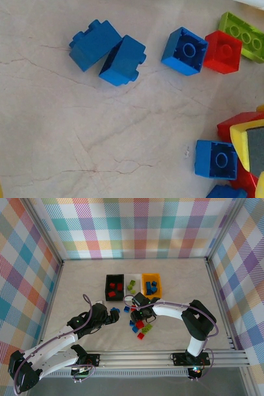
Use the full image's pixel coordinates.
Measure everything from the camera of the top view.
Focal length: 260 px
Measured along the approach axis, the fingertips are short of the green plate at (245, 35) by 20 centimetres.
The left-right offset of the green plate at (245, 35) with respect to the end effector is 13 centimetres to the right.
